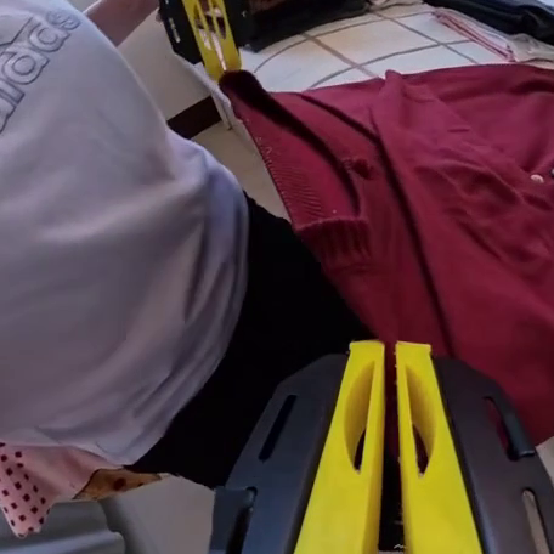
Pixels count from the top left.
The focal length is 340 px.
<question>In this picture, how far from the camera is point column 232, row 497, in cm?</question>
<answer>6.9 centimeters</answer>
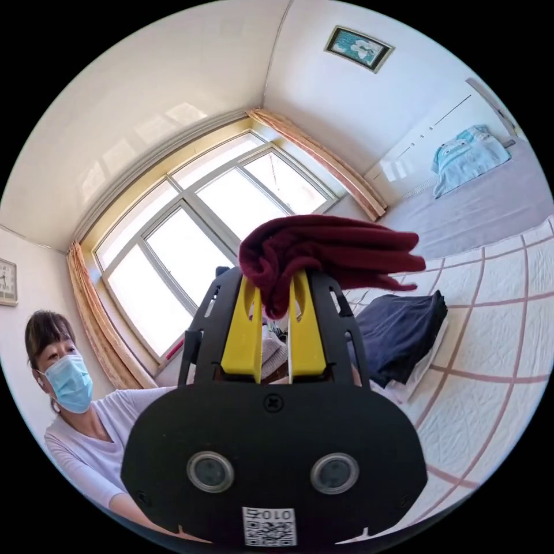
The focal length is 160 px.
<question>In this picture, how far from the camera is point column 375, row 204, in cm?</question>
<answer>134.5 centimeters</answer>
